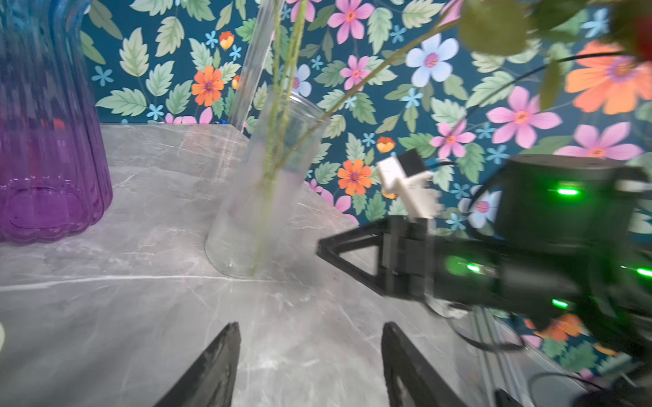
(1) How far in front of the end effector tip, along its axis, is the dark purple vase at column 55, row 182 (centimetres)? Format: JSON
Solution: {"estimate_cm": 12.4}
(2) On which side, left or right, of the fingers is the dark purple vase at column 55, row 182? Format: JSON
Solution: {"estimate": "left"}
